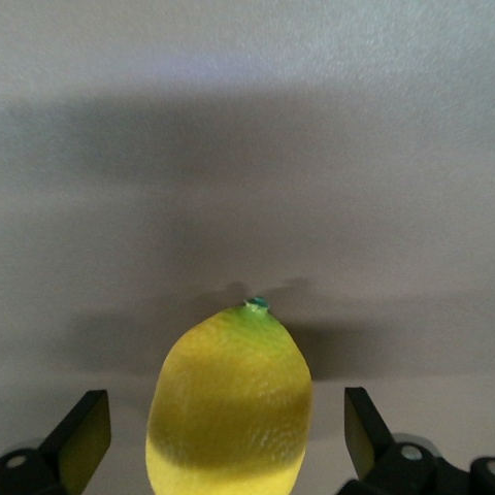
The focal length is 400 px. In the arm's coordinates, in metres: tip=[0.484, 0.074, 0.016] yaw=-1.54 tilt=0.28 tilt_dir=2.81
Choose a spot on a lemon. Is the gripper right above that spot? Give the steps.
Lemon: pixel (228, 402)
Going straight down, the gripper lands at: (228, 394)
Gap right in the image ≈ 0.005 m
Gap up in the image ≈ 0.020 m
Image right, in the arm's axes = (cos(yaw), sin(yaw)) = (cos(-1.54), sin(-1.54)) = (0.031, -1.000)
Image up, in the arm's axes = (-sin(yaw), cos(yaw)) = (1.000, 0.031)
Move = gap right · image right + gap up · image up = 0.005 · (0.031, -1.000) + 0.020 · (1.000, 0.031) = (0.020, -0.004) m
New position = tip + move = (0.484, 0.074) + (0.020, -0.004) = (0.504, 0.070) m
Length of the move = √(0.020² + (-0.004)²) = 0.02040 m
Lined up (within 0.02 m)? 0.02040 ≥ 0.02, so no
